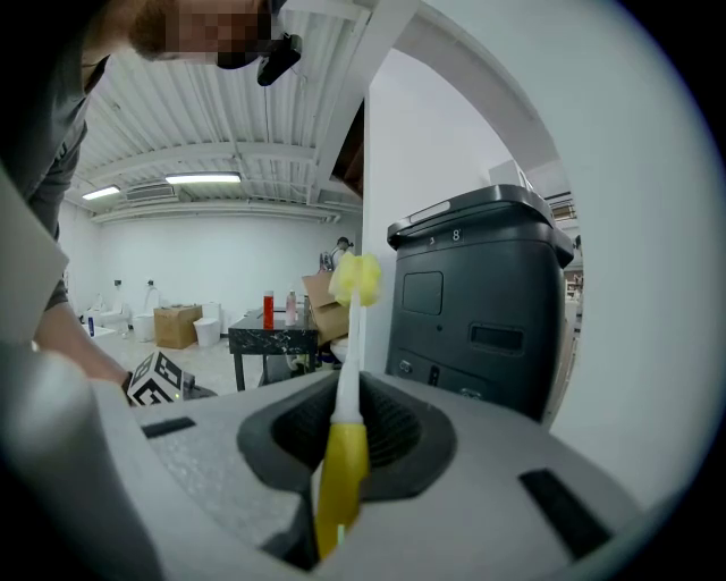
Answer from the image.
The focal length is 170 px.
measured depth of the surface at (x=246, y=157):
159 centimetres
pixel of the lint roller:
Not visible
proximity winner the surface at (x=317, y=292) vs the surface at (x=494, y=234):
The surface at (x=494, y=234)
